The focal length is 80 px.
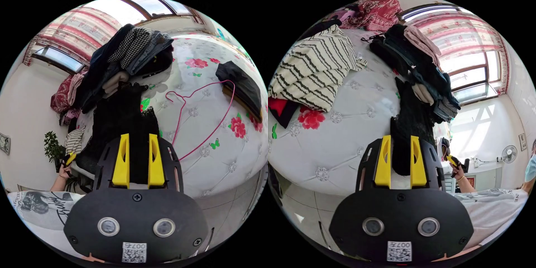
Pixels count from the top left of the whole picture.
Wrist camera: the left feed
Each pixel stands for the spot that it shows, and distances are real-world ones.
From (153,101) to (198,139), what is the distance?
253 mm

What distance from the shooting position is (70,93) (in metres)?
0.56

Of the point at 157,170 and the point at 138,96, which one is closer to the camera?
the point at 157,170

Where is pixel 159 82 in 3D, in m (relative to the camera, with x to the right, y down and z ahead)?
(0.140, -0.306, 0.356)

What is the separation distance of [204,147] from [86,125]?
0.98 m

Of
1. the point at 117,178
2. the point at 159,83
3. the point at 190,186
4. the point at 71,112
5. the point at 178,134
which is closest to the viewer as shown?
the point at 117,178

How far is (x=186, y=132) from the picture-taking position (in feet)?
0.77

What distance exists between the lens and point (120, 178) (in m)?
0.06

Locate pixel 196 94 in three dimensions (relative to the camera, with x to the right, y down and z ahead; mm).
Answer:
(254, -178, 233)

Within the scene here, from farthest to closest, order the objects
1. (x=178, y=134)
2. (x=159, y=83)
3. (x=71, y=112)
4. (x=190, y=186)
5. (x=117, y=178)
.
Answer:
(x=71, y=112) > (x=159, y=83) > (x=178, y=134) > (x=190, y=186) > (x=117, y=178)

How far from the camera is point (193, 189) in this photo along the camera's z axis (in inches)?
6.75

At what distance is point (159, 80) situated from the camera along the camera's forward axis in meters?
0.36

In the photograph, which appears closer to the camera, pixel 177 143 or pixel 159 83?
pixel 177 143

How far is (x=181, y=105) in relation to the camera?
0.871 ft

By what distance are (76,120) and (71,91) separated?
2.296 feet

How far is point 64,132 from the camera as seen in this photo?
1.22 meters

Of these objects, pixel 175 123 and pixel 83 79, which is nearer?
pixel 175 123

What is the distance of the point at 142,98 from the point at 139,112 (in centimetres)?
9.8

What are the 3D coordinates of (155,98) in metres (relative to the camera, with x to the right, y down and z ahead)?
(0.100, -0.186, 0.342)

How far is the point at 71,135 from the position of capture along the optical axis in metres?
0.72

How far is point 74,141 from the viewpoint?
69.6 cm

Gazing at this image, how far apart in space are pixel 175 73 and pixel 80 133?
0.99 metres

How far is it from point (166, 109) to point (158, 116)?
0.05 meters
